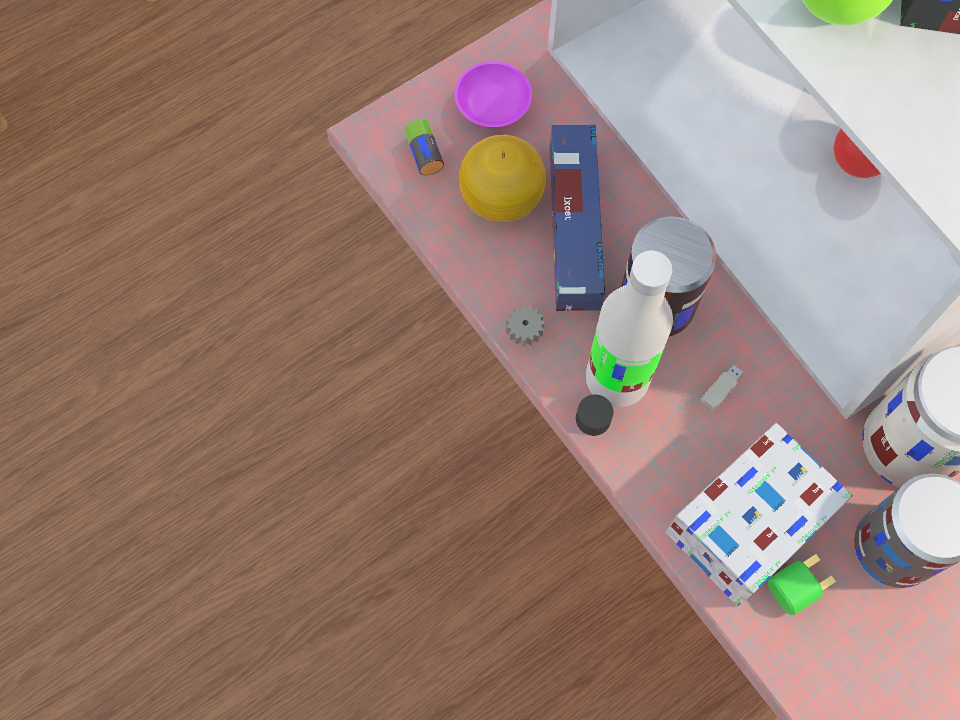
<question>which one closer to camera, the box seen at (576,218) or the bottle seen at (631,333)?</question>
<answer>The bottle</answer>
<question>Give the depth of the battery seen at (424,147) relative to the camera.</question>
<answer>About 117 centimetres</answer>
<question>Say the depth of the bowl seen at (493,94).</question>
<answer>About 122 centimetres</answer>
